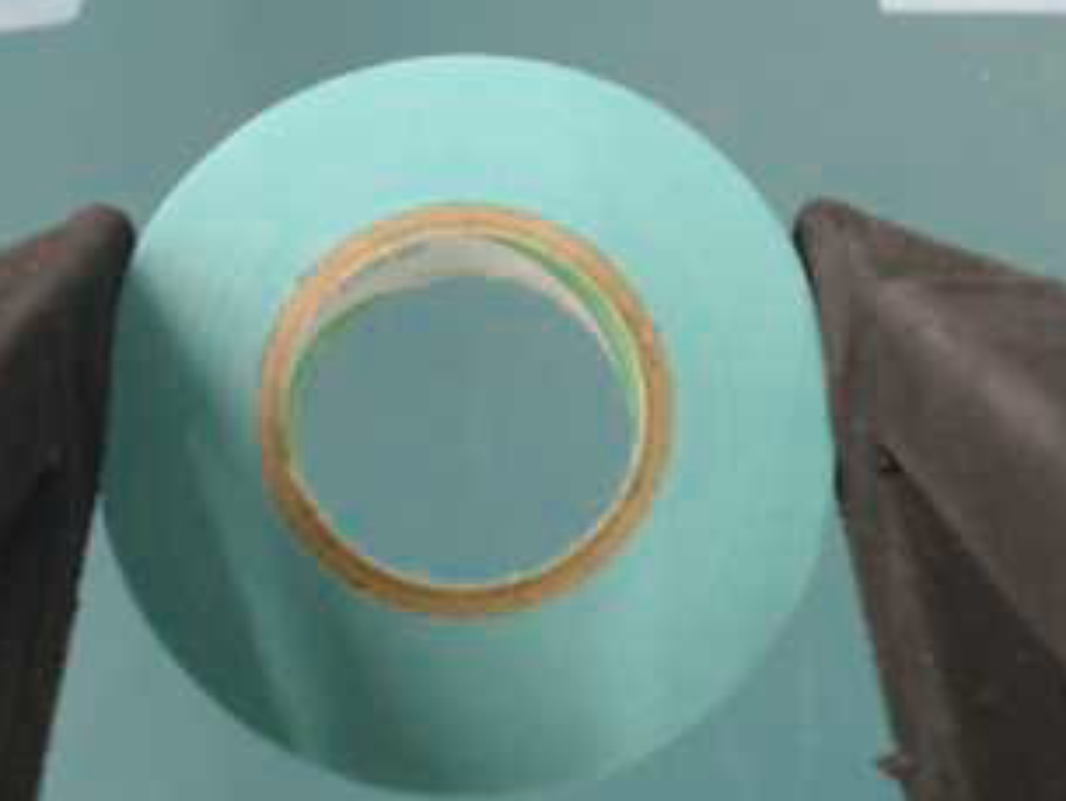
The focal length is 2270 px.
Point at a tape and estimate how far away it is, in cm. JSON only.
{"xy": [410, 173], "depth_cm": 16.6}
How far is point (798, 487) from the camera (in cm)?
15.7
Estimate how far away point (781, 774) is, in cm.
34.1
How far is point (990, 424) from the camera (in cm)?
11.4
